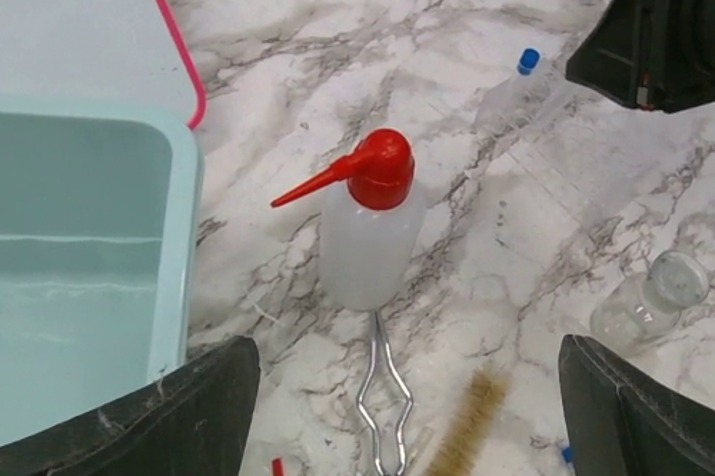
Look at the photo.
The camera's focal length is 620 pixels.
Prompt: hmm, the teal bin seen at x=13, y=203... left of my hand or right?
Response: Left.

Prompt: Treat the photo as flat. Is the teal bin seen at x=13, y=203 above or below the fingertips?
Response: Above.

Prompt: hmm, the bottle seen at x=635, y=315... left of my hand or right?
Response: Right.

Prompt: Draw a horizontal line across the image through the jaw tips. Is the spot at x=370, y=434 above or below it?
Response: Below.

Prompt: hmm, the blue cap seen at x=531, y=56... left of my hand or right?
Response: Right.

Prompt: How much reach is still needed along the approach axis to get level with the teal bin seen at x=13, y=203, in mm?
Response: ~159 millimeters.

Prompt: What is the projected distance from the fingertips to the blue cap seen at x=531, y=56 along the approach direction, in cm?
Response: ~32.2 centimeters.

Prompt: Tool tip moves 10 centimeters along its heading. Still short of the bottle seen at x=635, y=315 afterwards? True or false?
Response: True.

